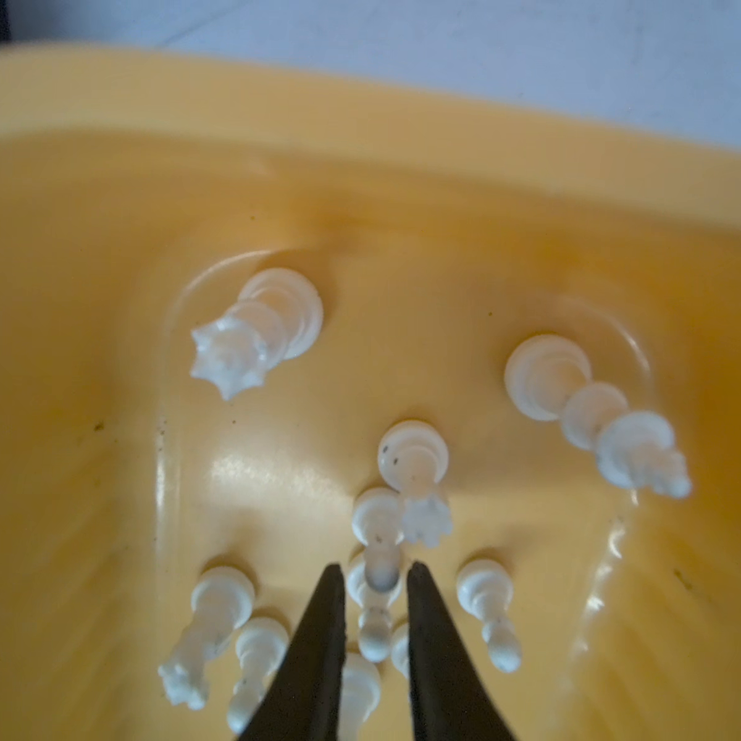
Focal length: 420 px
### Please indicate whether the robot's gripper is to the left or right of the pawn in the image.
left

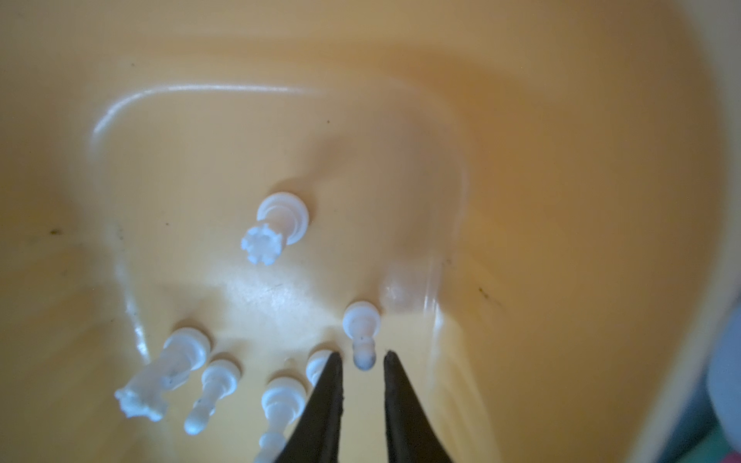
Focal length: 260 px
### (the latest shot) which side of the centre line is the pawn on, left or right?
left

